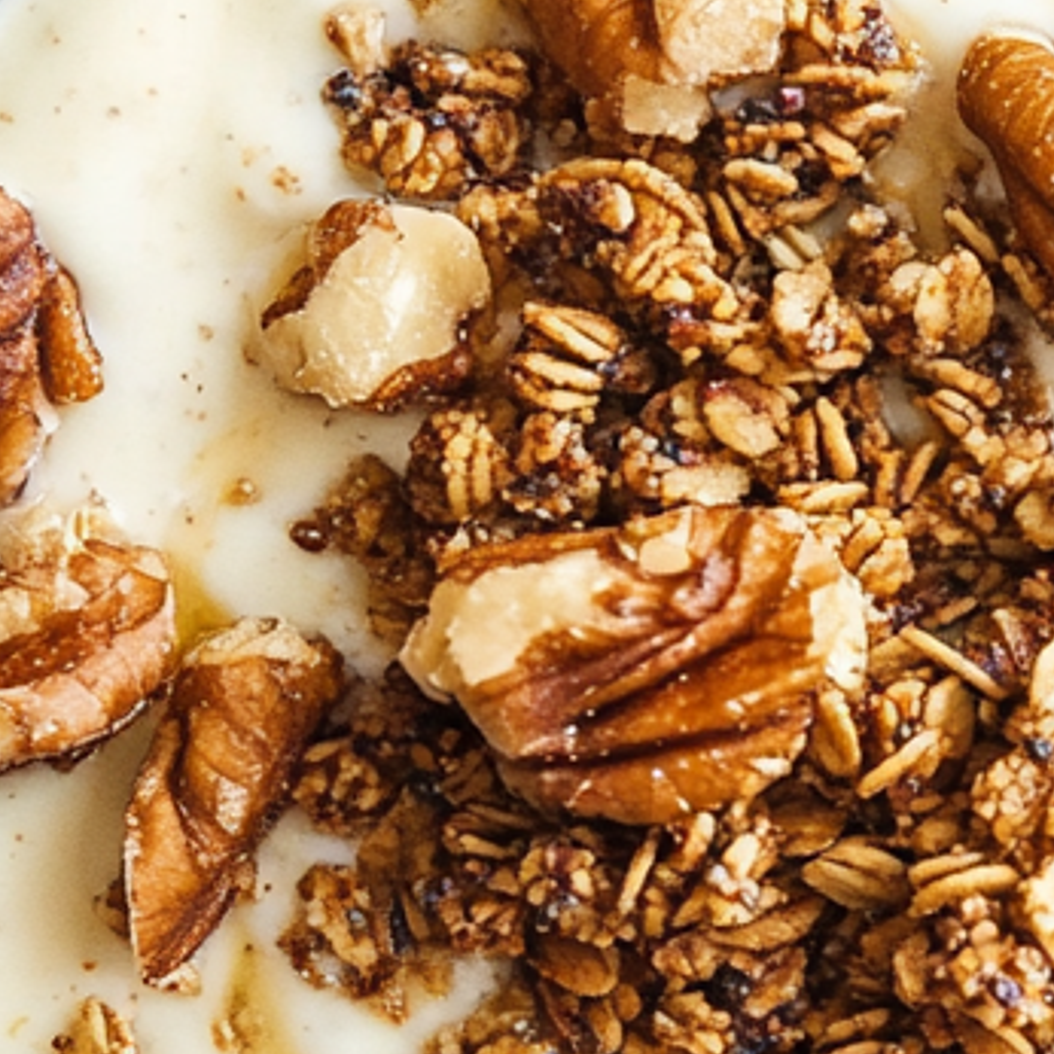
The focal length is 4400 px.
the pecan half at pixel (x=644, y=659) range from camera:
0.27 meters
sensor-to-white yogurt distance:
0.28 meters
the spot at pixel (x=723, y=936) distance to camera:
0.27 meters
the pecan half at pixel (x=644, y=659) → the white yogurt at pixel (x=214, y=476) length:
0.03 meters
